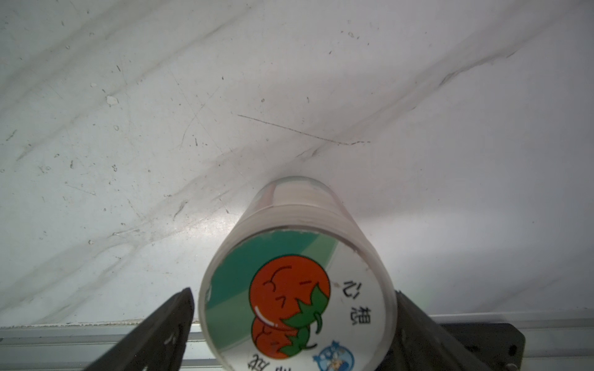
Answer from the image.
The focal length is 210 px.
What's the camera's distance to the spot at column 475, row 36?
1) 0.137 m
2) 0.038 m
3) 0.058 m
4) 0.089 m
1

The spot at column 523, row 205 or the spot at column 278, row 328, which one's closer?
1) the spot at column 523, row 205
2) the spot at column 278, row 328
2

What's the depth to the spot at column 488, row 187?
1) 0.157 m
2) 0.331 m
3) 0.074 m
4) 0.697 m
1

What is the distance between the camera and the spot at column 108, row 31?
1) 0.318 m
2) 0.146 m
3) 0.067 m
2

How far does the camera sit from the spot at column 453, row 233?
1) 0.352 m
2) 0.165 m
2

